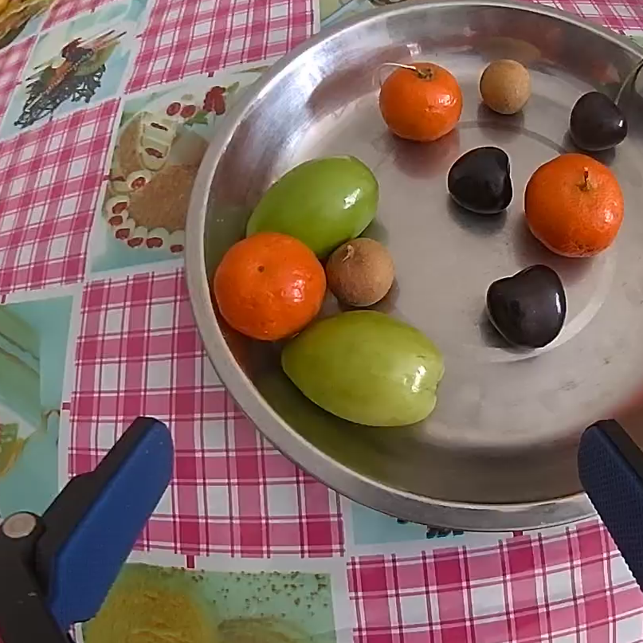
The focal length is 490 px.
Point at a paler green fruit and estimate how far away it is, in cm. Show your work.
Pixel: (364, 364)
Endpoints: (299, 335), (435, 400)
Size in the image = √((435 - 299)² + (400 - 335)²) = 151 px
True size ≈ 5.0 cm
Distance = focal length · true size / size in the image = 490 · 5.0 / 151 = 16.2 cm
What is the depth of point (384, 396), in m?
0.150
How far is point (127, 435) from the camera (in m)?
0.092
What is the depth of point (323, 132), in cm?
22.6
